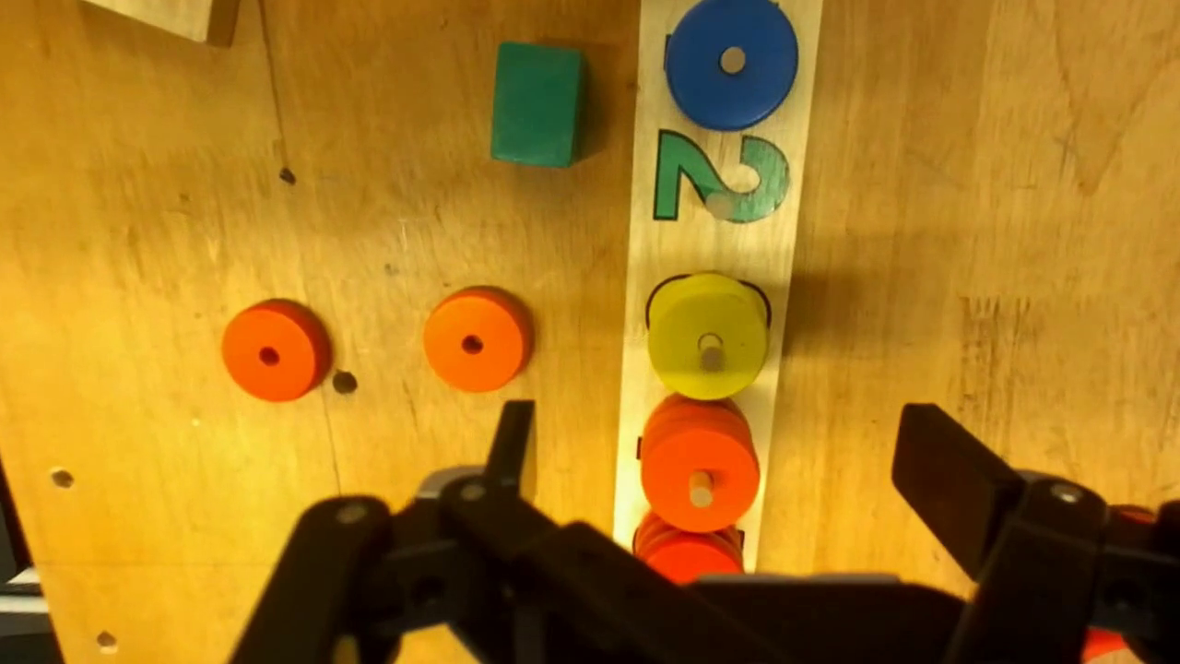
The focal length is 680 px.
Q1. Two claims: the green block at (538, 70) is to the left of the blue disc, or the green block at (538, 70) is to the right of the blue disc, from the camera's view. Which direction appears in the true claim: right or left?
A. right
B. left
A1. B.

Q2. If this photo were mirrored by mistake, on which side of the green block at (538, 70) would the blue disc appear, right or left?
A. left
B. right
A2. A.

